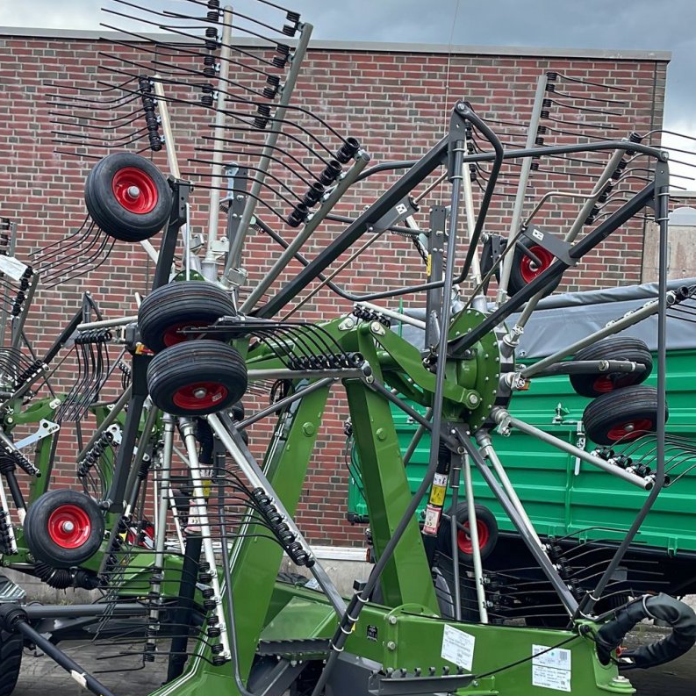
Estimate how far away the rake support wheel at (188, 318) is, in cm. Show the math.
Opposite edges: (139, 337), (231, 297)
Actual size ≈ 37.8 cm
Size in pixels = √((231 − 139)² + (337 − 297)²) = 100 px
Focal length ≈ 1130 px
Depth = focal length × actual size ÷ size in pixels = 1130 × 37.8 ÷ 100 = 427.1 cm
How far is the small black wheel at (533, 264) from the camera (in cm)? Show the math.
Opposite edges: (550, 251), (508, 294)
Actual size ≈ 26.1 cm
Size in pixels = √((550 − 508)² + (294 − 251)²) = 60 px
Depth = focal length × actual size ÷ size in pixels = 1130 × 26.1 ÷ 60 = 491.6 cm
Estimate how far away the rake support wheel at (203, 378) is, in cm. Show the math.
Opposite edges: (146, 378), (247, 378)
Actual size ≈ 36.6 cm
Size in pixels = 247 − 146 = 101 px
Depth = focal length × actual size ÷ size in pixels = 1130 × 36.6 ÷ 101 = 409.5 cm
